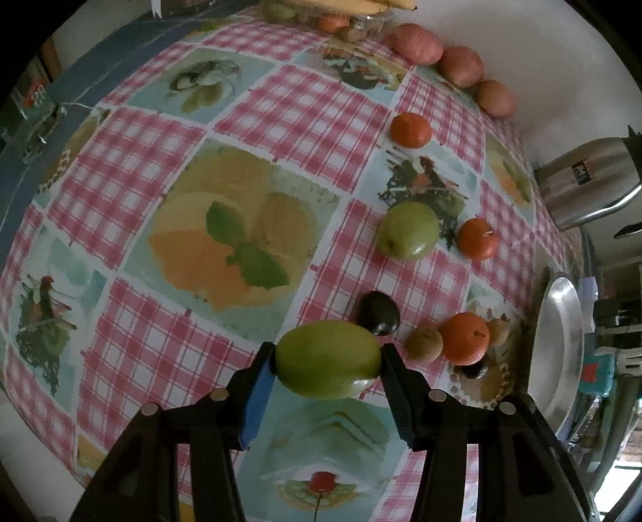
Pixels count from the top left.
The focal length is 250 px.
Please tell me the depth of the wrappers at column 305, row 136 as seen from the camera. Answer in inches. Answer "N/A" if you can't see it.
N/A
